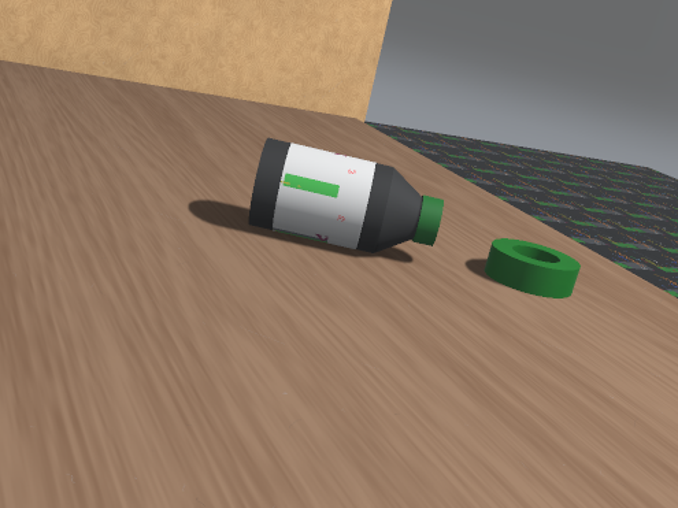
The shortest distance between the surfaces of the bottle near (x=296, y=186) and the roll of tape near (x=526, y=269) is 0.040 m.
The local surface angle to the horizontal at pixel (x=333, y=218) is 78 degrees.
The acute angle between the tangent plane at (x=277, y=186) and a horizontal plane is 78 degrees.
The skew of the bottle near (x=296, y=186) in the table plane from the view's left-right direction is 3 degrees.
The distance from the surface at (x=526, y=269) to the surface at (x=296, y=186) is 0.152 m.
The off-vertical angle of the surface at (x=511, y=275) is 0 degrees.
